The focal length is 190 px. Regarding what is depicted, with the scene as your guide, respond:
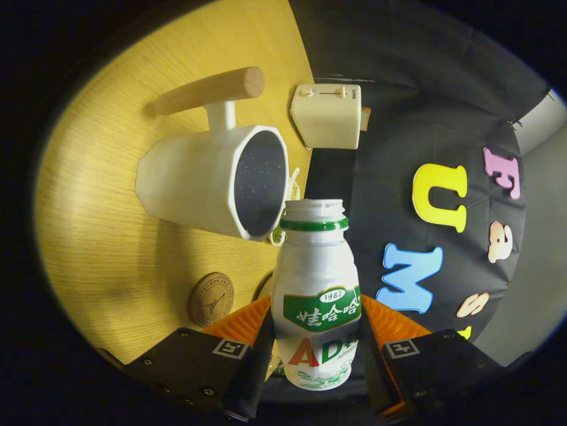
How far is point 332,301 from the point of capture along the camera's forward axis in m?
0.086

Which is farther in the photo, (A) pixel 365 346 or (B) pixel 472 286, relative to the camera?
(B) pixel 472 286

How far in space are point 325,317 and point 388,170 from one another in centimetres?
69.0

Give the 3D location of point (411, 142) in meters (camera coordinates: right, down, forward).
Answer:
(0.482, -0.326, 0.589)

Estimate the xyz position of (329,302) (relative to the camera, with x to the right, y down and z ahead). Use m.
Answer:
(0.022, 0.052, 0.086)

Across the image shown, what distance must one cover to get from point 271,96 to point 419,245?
0.710 m

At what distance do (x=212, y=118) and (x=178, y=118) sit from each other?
9.2 centimetres

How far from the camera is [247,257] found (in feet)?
1.065

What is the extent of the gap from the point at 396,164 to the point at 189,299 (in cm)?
75.0

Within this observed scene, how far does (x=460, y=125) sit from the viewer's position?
0.500 metres

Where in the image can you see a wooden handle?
[211, 92]

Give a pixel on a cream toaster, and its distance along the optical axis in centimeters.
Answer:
(327,115), 36.3 centimeters

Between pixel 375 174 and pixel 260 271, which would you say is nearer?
pixel 260 271

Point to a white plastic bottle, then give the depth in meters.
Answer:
(318, 284), 0.088 meters

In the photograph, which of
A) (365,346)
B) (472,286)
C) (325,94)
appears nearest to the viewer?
(365,346)

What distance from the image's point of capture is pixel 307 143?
0.519 meters

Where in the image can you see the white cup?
[196,177]

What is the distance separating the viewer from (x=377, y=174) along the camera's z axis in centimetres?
63.5

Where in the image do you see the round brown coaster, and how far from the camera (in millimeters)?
(211, 299), 213 millimeters

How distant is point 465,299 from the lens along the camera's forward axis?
48.1 cm

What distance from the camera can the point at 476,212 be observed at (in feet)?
1.611

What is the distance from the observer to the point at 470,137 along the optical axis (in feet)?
1.595

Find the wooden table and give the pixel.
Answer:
(107, 248)
